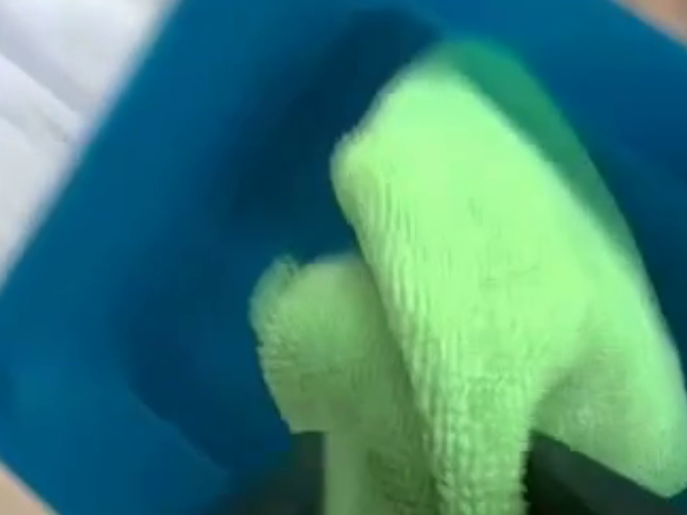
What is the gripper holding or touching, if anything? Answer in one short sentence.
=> The gripper is holding a lime green cloth.
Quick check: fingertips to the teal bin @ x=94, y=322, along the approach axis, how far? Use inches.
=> 4.9 inches
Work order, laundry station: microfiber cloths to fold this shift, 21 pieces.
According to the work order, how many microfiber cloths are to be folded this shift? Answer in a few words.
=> 21 pieces
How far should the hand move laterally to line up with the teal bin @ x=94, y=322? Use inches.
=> Left by 4.0 inches
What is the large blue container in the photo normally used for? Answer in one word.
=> Storage
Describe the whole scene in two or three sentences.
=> A lime green, fuzzy textured cloth hangs in folds in front of a large blue container. Something white and creased is at the upper left, and small patches of a tan surface show at the corners. The picture is somewhat blurry.
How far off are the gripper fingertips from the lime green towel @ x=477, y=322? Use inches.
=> 1.0 inches
